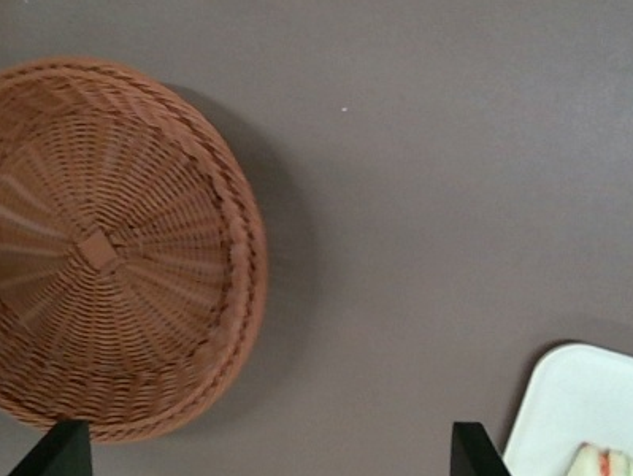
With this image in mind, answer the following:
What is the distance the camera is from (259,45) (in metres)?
0.46

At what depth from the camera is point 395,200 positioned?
0.46 m

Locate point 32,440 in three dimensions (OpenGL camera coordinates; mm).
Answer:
(-258, -184, -560)

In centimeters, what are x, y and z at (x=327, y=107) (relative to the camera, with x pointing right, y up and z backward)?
(0.8, 9.7, -45.7)

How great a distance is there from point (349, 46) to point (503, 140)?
13.0 cm

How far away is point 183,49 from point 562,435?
1.357 ft

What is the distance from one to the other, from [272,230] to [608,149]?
25.2 cm

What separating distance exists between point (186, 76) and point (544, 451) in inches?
15.74

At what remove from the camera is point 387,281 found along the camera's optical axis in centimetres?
47.4

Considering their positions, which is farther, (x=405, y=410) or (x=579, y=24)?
(x=405, y=410)

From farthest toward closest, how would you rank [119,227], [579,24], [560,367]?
[119,227], [560,367], [579,24]

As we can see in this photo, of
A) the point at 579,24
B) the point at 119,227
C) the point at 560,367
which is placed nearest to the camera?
the point at 579,24

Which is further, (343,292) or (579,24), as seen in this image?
(343,292)

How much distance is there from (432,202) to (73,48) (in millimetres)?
303

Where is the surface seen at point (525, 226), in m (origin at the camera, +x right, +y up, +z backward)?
(0.153, 0.009, -0.449)

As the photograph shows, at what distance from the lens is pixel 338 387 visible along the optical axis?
0.50m

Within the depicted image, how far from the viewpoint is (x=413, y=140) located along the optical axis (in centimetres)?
45.1

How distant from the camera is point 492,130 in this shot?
440 mm

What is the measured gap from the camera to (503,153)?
0.44m

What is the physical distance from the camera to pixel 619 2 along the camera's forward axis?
411 mm

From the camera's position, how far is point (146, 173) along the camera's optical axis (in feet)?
1.56

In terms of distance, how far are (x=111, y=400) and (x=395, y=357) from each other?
0.23m
